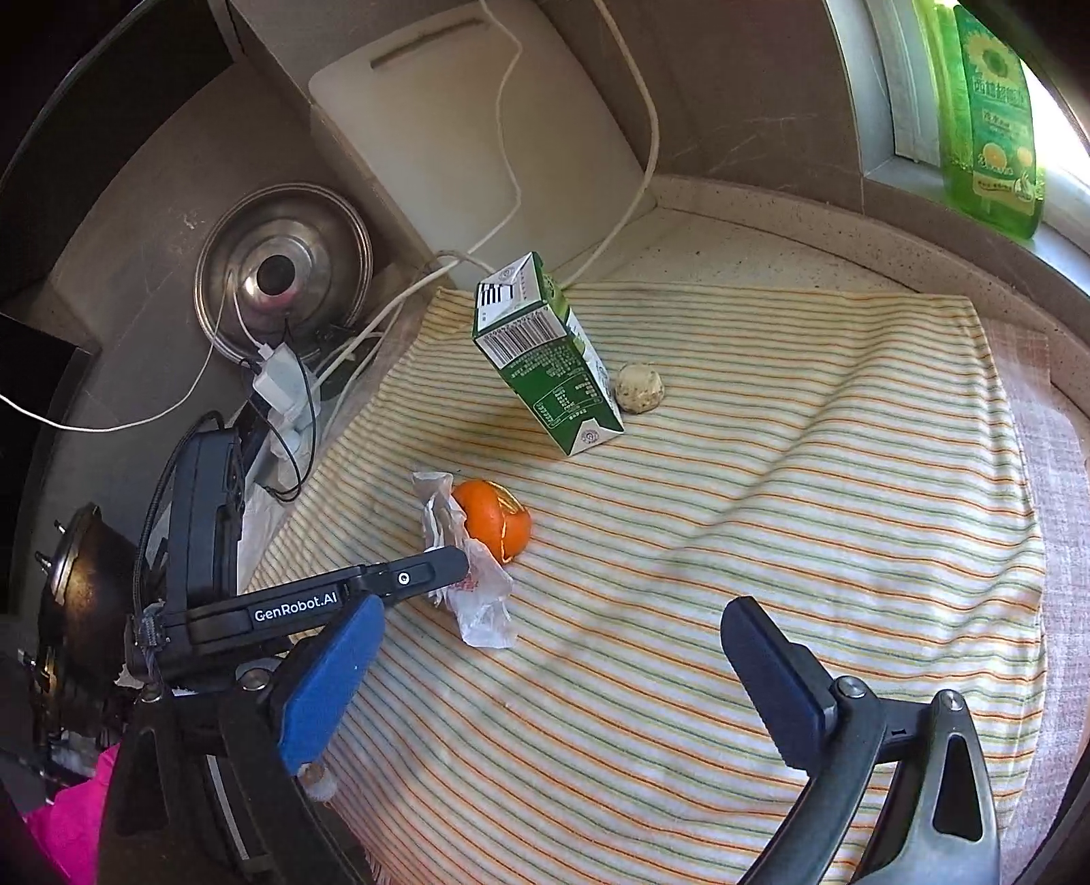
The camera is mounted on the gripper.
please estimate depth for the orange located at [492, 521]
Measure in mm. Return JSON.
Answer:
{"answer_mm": 213}
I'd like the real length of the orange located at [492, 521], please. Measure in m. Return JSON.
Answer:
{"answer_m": 0.051}
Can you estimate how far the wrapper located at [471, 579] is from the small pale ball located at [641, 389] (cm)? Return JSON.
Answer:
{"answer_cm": 14.7}
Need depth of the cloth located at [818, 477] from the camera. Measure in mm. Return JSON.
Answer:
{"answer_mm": 176}
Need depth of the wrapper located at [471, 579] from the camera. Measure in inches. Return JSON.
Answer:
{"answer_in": 8.0}
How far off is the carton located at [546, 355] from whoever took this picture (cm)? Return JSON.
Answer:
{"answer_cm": 20.8}
